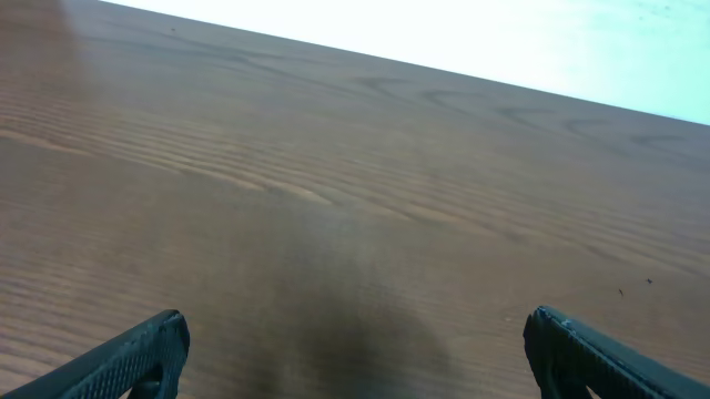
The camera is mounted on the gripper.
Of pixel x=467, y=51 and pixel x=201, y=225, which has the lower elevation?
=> pixel x=201, y=225
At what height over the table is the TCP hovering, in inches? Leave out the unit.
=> 5.5
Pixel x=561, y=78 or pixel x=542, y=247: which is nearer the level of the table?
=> pixel x=542, y=247
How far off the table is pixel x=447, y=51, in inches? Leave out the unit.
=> 1.1
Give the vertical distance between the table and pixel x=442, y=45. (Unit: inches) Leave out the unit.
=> 1.4
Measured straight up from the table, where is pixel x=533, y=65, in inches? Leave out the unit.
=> 1.4
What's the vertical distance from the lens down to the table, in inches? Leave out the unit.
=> 9.0
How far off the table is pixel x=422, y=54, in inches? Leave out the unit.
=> 0.6
